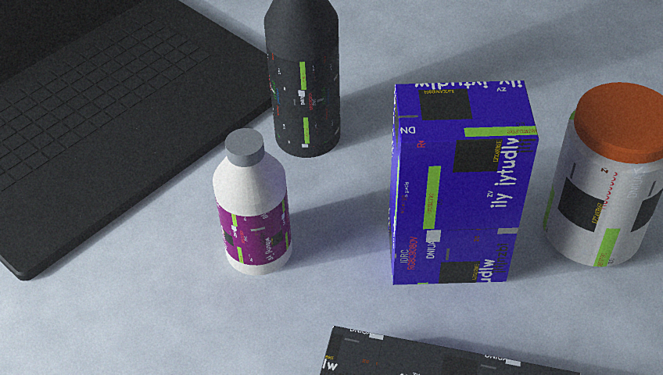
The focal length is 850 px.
The bottle near (252,205) has a depth from the camera of 67.0 cm.
The Euclidean distance from the box near (458,180) to the bottle near (252,205) measures 16.3 cm.
In the real scene, the jar near (607,175) and the spot at (374,208) are separated by 22.2 cm, point to point.
The scene depth at the laptop near (108,112) is 86.3 cm.
